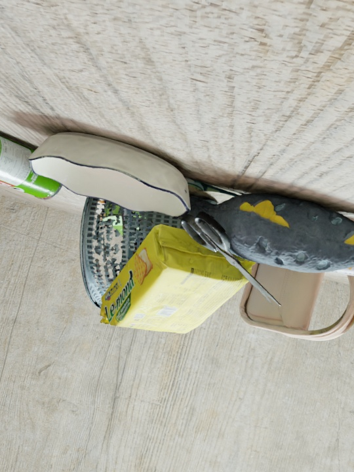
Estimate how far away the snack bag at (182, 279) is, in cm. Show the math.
Edge pixels: (180, 228), (108, 324)
Real size ≈ 17.8 cm
Apparent size = sqrt((180 - 108)^2 + (324 - 228)^2) = 120 px
Focal length ≈ 600 px
Distance from the camera = focal length * real size / apparent size = 600 * 17.8 / 120 = 89.0 cm
